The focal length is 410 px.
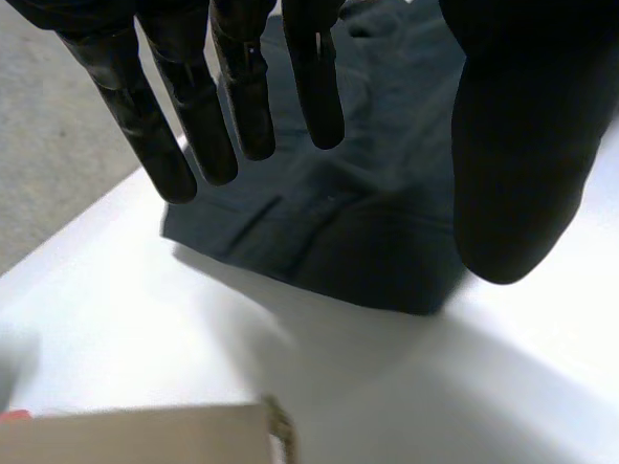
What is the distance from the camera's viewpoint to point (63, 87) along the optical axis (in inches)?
22.57

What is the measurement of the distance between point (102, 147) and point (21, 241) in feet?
0.59

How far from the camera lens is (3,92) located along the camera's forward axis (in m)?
0.54

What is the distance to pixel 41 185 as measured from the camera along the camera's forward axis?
0.59m

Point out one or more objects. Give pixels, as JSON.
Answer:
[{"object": "cardboard box", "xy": [134, 447]}]

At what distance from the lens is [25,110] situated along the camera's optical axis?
0.56 metres

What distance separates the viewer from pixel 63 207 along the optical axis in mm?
613

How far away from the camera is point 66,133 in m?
0.59

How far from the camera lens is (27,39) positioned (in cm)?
53.8

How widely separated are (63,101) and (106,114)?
0.06m

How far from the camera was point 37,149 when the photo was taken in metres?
0.58

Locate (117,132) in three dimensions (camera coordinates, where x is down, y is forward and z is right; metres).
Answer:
(-0.151, 0.626, -0.291)

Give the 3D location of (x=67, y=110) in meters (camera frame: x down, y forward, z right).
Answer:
(-0.172, 0.584, -0.343)
